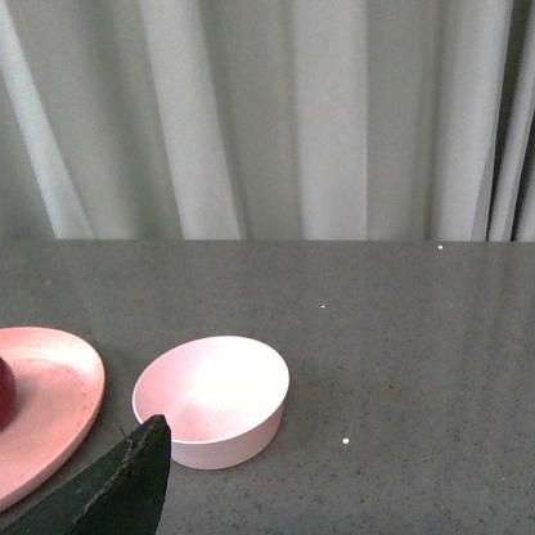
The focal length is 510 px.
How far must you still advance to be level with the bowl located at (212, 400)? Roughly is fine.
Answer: about 269 mm
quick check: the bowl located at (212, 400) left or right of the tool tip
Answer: left
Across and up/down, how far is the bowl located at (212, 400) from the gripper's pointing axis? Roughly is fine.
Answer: left 119 mm, down 216 mm
